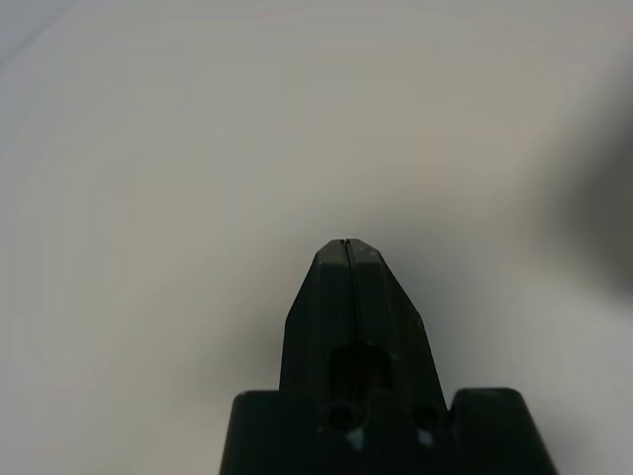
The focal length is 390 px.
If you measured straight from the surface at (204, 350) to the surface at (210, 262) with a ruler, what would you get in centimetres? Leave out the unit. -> 3.9
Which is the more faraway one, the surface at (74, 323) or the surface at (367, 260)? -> surface at (74, 323)
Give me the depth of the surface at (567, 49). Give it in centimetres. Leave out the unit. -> 16.6
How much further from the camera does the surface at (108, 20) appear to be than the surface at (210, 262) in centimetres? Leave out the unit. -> 9.2
